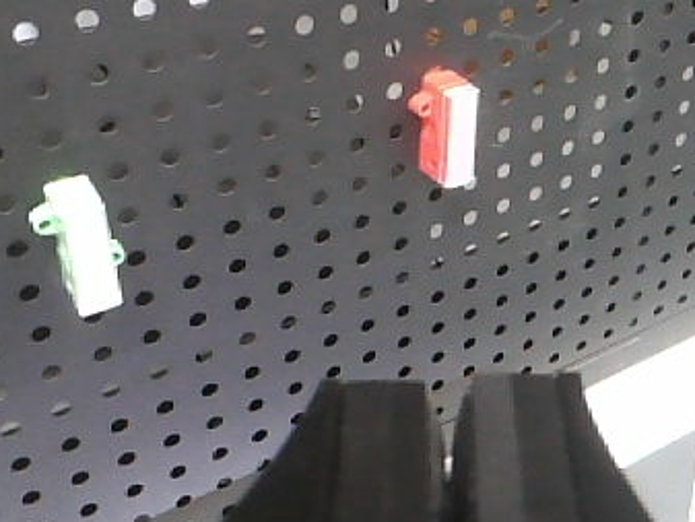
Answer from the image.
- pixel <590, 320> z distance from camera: 456 millimeters
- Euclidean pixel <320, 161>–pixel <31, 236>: 92 millimeters
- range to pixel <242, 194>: 330 millimeters
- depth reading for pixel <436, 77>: 338 millimeters
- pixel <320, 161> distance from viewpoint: 339 millimeters
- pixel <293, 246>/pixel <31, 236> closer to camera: Pixel <31, 236>
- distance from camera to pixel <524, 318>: 432 millimeters
